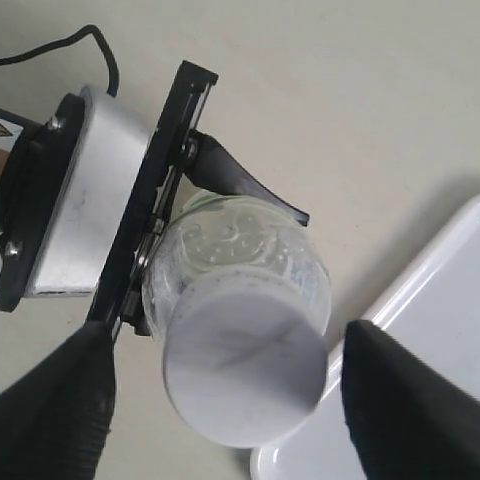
shift to point the jaws at the bottle @ (236, 287) ... 0.1 centimetres to the right; 2.2 centimetres up
